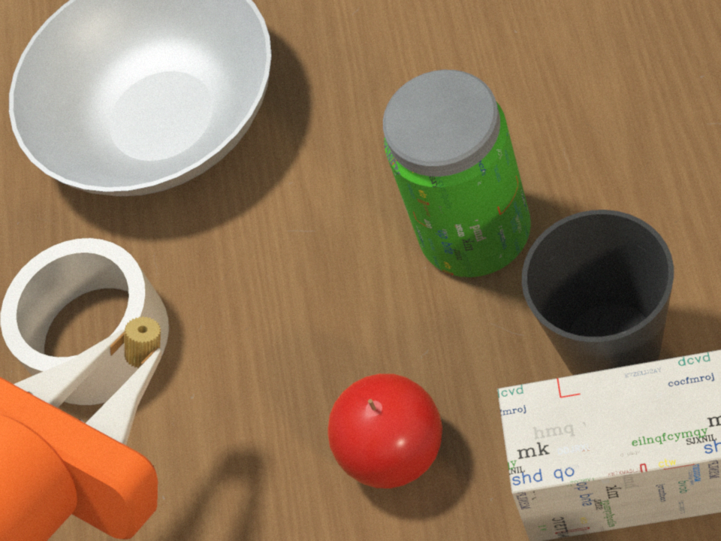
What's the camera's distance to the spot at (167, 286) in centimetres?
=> Approximately 111.7 centimeters.
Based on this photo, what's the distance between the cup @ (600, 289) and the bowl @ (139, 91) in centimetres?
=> Approximately 37.9 centimeters.
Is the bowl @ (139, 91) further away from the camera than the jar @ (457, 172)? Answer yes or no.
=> Yes.
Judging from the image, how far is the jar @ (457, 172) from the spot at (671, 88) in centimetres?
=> Approximately 21.6 centimeters.
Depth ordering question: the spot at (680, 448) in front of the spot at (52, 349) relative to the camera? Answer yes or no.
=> Yes.
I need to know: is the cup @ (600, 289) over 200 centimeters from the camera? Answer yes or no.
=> No.
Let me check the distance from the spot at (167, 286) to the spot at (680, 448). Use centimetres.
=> Approximately 38.0 centimeters.
